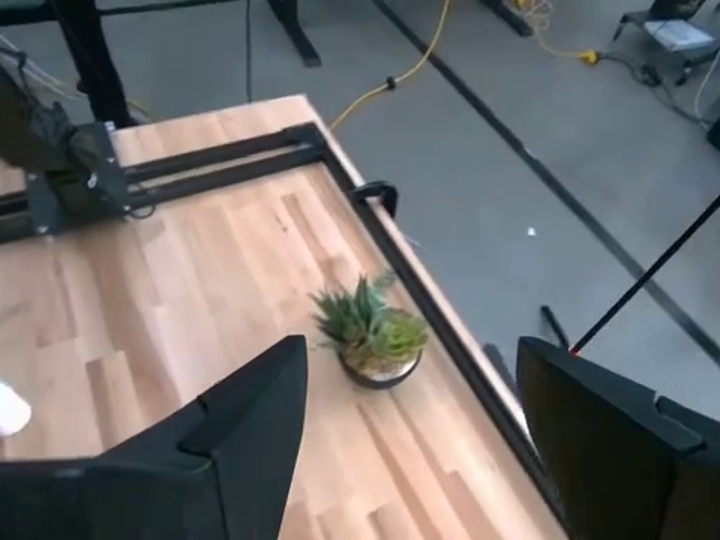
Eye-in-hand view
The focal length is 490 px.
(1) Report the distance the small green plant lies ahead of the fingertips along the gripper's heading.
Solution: 0.393 metres
